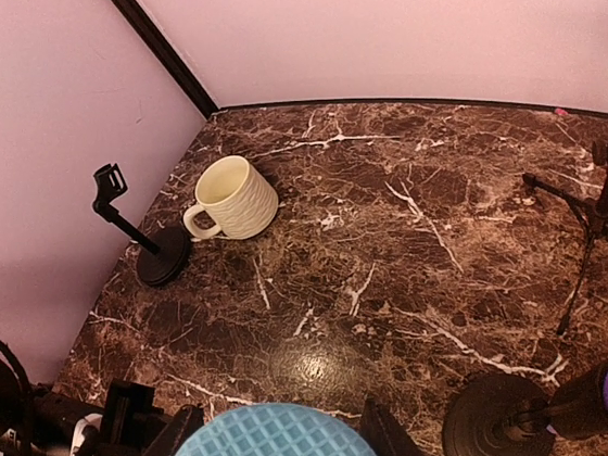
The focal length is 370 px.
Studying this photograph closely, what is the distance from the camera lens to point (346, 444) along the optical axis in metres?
0.063

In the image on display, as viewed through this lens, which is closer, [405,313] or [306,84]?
[405,313]

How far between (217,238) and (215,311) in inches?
4.97

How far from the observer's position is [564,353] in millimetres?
295

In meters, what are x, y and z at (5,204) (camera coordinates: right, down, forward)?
(-0.507, -0.043, 0.492)

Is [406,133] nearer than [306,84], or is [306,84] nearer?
[406,133]

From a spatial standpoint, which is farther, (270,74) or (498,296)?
(270,74)

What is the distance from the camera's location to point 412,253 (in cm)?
42.9

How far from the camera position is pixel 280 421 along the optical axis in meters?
0.065

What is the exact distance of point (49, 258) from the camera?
57.4cm

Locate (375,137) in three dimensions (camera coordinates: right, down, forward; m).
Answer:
(0.110, -0.139, 0.556)

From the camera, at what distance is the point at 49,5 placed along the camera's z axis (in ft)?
1.589

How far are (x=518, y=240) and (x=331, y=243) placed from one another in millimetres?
234

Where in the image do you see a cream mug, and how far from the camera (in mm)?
(231, 199), 483 mm

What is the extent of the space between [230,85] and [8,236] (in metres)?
0.546

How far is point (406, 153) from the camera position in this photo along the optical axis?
0.515m

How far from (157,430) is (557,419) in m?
0.230

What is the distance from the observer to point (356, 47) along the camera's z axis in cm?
55.4

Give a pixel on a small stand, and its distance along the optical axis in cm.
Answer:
(155, 257), 58.6 cm
